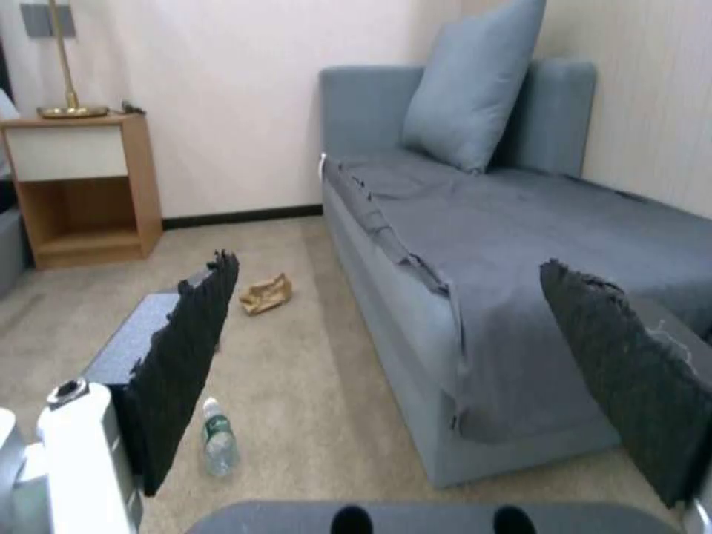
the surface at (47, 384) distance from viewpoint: 35.6 inches
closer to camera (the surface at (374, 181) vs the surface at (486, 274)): the surface at (486, 274)
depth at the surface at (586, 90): 45.2 inches
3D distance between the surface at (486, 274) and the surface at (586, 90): 34.3 inches
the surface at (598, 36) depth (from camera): 44.7 inches
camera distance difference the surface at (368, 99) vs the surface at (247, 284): 15.2 inches
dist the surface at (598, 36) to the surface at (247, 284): 52.8 inches
